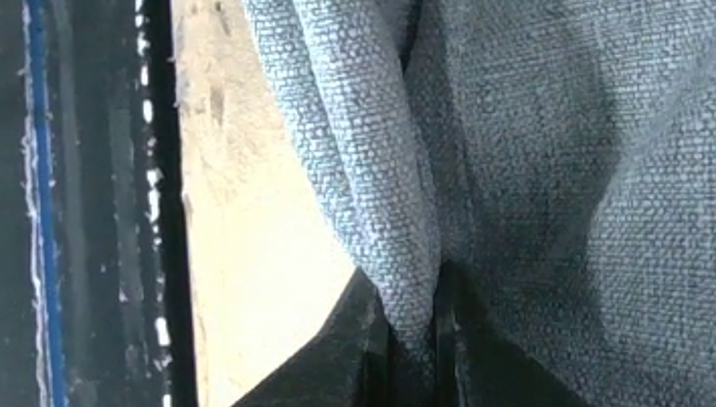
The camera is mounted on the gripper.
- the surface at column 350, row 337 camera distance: 11 centimetres
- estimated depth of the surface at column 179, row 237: 23 centimetres
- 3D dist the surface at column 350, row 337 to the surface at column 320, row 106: 3 centimetres
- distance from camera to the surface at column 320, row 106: 12 centimetres
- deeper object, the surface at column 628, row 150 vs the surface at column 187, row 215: the surface at column 187, row 215
